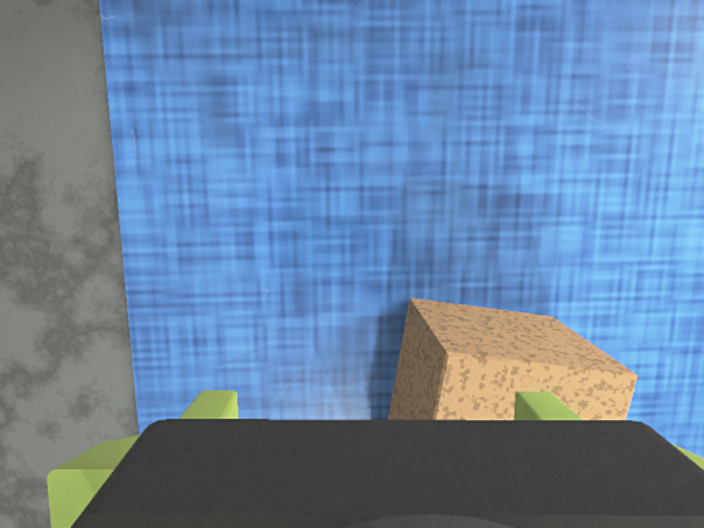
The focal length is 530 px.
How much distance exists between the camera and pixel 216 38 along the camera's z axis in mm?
200

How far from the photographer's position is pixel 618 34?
0.212m

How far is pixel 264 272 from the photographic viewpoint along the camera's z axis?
22.1 cm

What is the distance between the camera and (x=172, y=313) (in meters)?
0.221

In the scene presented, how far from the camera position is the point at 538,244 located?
228mm

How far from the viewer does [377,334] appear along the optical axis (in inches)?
9.08

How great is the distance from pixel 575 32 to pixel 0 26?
22.1 centimetres

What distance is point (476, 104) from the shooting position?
0.699ft

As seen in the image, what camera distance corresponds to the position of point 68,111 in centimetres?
20.3

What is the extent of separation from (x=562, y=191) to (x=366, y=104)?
0.294 feet

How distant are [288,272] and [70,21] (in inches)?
5.00

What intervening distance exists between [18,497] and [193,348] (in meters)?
0.108

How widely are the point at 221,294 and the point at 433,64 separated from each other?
126mm

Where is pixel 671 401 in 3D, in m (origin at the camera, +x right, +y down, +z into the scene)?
(0.146, 0.063, 0.249)

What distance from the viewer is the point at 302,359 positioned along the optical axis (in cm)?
23.0

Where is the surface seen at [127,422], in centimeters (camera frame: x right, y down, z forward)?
(-9.9, 7.0, 23.2)

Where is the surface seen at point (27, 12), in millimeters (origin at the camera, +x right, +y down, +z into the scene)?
(-122, -94, 195)
